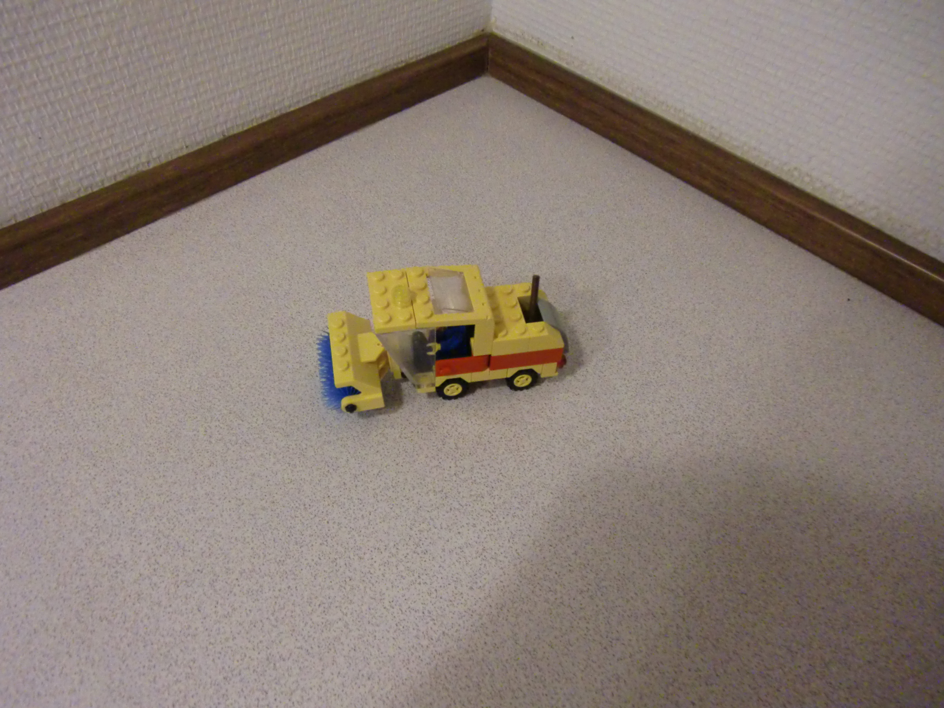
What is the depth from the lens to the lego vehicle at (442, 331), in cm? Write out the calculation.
Opposite edges: (318, 347), (557, 316)
Real span across the line of sight ~ 10.5 cm
Apparent span = sqrt((557 - 318)**2 + (347 - 316)**2) = 241 px
Focal length ~ 650 px
Depth = focal length * real span / apparent span = 650 * 10.5 / 241 = 28.3 cm
